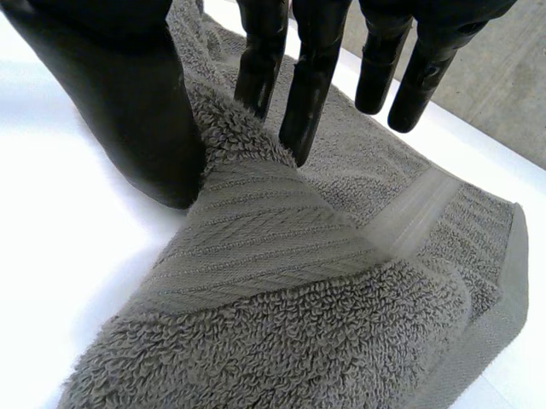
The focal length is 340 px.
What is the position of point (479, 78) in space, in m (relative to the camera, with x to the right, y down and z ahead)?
(0.383, -0.225, 0.607)

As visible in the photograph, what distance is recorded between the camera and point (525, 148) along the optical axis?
0.572 m

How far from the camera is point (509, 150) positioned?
0.573 metres

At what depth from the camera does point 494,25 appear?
0.580 metres

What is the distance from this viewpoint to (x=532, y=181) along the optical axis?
508mm

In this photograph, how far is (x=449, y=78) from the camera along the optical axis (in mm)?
647

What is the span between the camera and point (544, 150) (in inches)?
21.78

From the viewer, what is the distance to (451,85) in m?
0.645

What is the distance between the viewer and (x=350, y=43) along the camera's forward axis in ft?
2.612

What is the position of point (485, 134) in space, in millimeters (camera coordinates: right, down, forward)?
(396, -125, 614)

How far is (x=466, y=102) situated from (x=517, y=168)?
169mm

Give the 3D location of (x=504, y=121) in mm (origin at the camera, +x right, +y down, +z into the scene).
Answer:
(415, -143, 589)

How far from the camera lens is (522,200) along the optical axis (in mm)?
463
